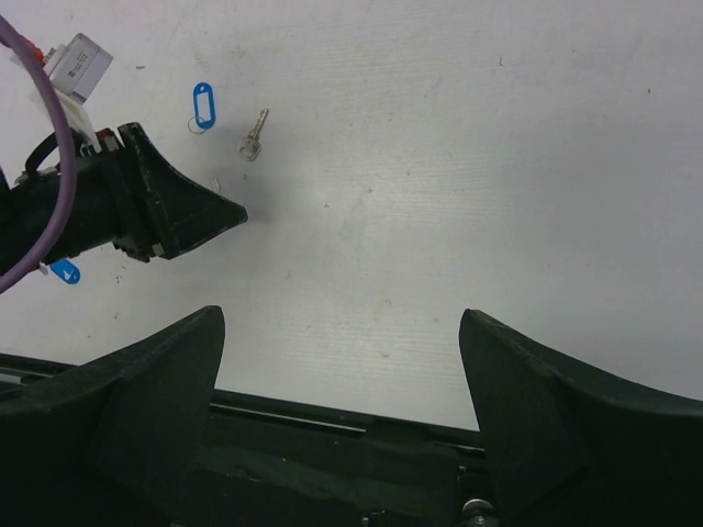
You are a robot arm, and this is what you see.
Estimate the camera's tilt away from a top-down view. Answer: about 18 degrees
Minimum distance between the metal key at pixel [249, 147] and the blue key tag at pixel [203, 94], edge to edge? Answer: about 0.038 meters
